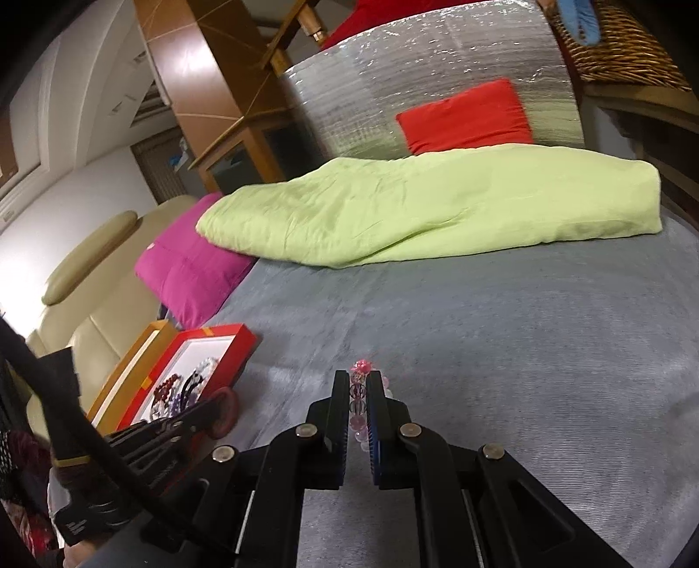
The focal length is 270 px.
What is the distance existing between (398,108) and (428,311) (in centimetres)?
80.0

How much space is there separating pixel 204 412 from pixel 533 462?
249mm

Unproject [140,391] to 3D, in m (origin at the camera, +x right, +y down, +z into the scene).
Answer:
(-0.416, 0.162, 0.380)

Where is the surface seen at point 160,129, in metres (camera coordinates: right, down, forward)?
(-3.324, -3.075, 2.923)

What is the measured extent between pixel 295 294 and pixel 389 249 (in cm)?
17.2

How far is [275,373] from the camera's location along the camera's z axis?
30.8cm

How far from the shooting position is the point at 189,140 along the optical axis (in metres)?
0.852

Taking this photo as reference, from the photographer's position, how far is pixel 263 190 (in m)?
0.560

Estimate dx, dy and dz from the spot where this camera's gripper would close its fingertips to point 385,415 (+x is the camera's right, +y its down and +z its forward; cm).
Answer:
(0.9, 0.0, -4.4)

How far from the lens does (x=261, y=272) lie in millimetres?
563

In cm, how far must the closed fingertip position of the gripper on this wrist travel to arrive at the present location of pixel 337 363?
15.2

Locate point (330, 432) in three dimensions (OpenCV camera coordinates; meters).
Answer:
(-0.008, 0.039, 0.078)

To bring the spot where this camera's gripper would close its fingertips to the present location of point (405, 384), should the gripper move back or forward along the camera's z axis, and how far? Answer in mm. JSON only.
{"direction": "forward", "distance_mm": 94}

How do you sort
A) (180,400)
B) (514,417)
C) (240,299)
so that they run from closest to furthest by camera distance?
(514,417) → (180,400) → (240,299)

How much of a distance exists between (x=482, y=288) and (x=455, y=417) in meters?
0.154

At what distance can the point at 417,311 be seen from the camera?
288 mm

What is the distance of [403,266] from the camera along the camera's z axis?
0.375 m

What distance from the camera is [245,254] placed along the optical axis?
0.583 metres

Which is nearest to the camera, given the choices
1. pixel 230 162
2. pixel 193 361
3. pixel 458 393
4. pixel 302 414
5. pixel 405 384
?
pixel 458 393

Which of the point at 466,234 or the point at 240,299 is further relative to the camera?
the point at 240,299

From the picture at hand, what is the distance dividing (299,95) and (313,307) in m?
0.919

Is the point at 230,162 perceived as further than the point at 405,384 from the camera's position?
Yes

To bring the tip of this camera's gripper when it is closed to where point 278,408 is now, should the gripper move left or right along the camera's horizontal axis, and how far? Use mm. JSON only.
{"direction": "left", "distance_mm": 81}

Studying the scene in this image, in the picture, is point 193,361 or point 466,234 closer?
point 466,234

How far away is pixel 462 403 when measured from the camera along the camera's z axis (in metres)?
0.186

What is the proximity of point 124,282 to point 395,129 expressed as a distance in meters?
1.031

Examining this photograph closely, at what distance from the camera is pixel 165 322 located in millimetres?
490
